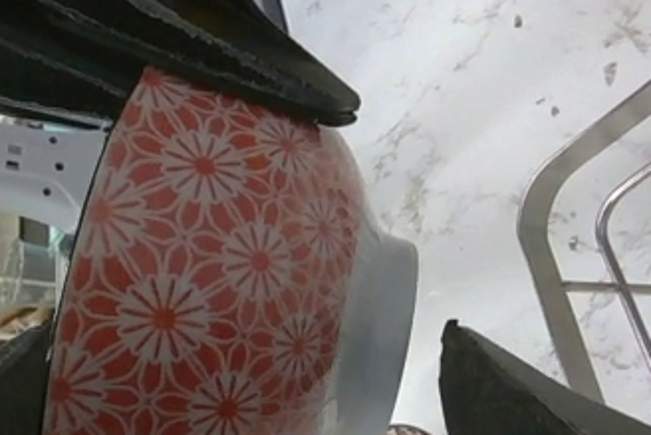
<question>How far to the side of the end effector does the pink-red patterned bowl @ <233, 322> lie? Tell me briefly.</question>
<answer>Approximately 0.002 meters left.</answer>
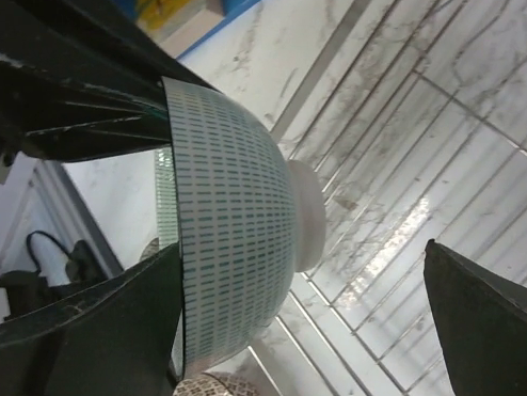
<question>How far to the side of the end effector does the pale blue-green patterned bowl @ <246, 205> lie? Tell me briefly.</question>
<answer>Approximately 0.017 meters left.</answer>
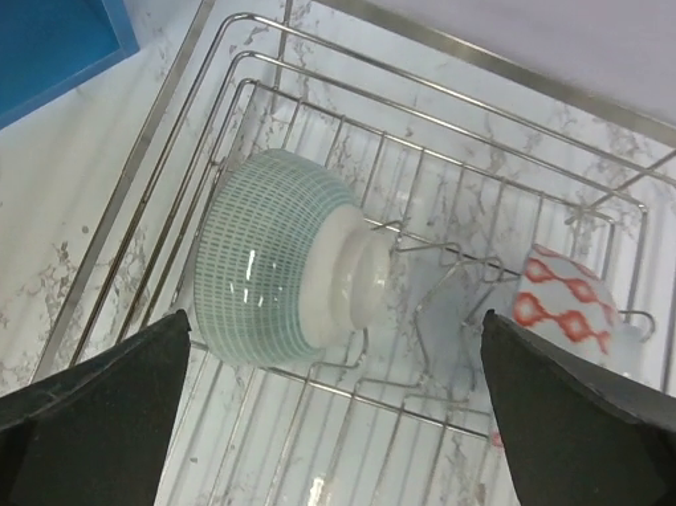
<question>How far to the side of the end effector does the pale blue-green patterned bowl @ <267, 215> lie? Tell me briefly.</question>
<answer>Approximately 0.028 meters left.</answer>
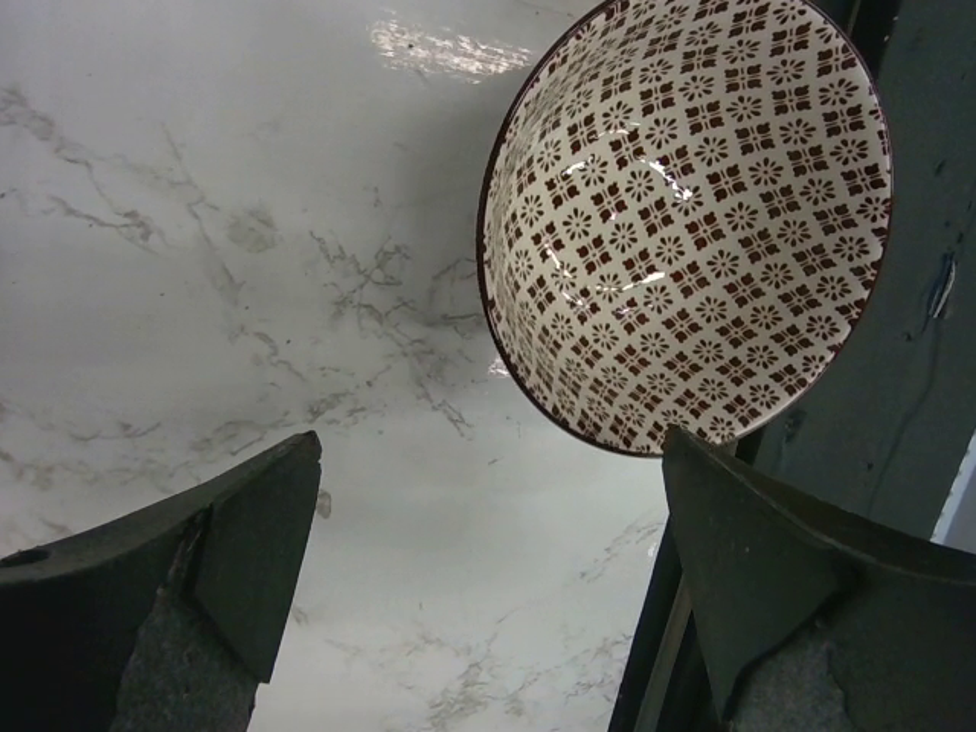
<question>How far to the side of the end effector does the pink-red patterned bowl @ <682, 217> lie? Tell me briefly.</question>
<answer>Approximately 0.063 meters right.</answer>
